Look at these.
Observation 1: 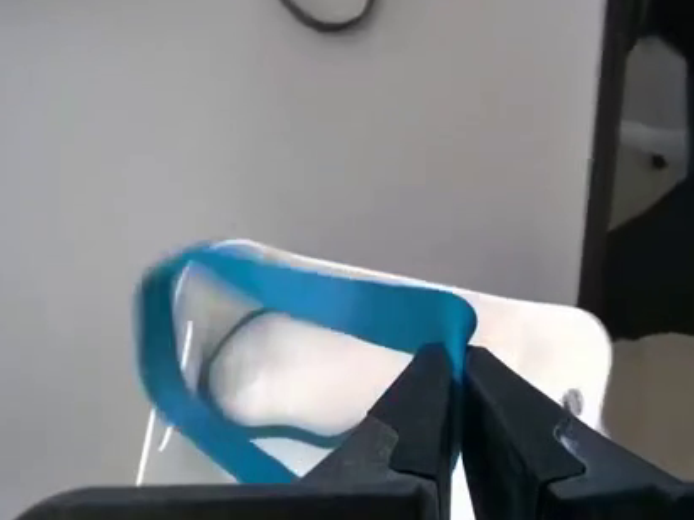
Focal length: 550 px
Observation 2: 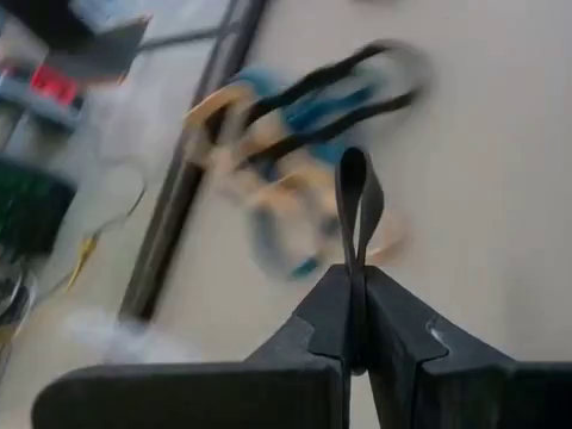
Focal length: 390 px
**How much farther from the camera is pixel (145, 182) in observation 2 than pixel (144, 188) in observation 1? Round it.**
169 cm.

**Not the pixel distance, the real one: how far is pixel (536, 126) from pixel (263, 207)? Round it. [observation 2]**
19 cm.

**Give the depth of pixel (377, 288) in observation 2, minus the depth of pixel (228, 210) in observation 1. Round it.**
-22 cm.

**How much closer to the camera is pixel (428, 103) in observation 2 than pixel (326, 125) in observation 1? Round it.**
4 cm.

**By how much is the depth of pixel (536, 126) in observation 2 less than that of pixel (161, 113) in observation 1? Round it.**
9 cm.

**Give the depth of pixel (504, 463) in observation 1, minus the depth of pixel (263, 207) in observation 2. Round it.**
-23 cm.

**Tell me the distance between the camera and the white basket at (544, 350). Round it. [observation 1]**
28 cm.

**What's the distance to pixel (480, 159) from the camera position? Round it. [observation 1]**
32 cm.

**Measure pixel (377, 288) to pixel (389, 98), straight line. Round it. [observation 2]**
23 cm.

